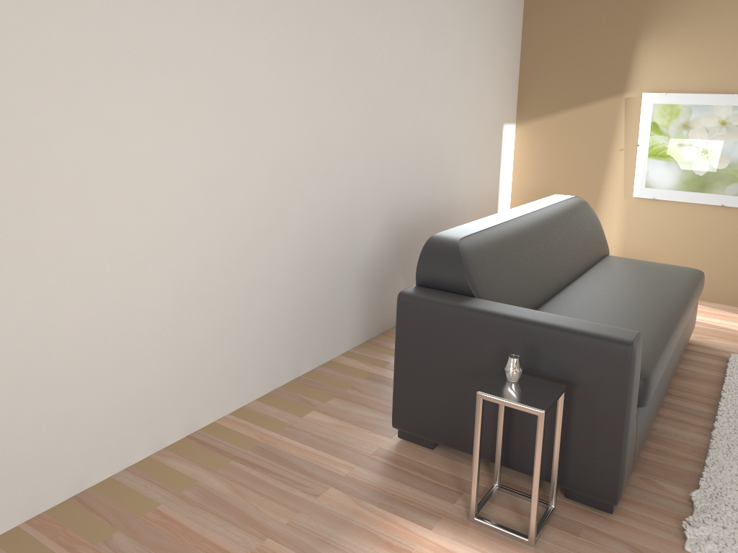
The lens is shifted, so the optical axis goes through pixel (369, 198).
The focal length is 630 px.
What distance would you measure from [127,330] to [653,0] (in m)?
4.41

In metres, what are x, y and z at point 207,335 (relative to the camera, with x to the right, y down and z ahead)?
(-0.68, 0.59, 2.69)

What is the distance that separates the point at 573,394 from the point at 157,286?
1580 mm

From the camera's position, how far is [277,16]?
2.84m

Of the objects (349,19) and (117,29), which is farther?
(349,19)

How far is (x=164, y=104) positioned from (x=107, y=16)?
1.21 ft

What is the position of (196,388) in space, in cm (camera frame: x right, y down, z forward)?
(-73, 80, 267)

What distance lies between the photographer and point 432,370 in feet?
8.23

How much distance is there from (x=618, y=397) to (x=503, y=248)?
0.92m

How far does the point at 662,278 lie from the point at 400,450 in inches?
75.9

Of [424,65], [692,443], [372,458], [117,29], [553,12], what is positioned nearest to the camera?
[117,29]

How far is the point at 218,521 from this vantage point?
2121 millimetres

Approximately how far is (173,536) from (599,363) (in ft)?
4.95

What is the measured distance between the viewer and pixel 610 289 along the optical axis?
333cm

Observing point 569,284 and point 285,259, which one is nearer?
point 285,259

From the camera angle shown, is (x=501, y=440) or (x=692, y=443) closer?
(x=501, y=440)

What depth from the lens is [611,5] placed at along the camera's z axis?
4984 mm

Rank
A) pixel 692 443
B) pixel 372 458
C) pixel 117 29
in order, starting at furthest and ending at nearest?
pixel 692 443 → pixel 372 458 → pixel 117 29

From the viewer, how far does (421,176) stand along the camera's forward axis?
13.6 feet

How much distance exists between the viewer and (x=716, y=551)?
2024mm

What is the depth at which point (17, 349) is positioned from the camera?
2004mm

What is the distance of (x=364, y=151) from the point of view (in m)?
3.55

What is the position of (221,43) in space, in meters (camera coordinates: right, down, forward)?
(-0.60, -0.63, 2.58)
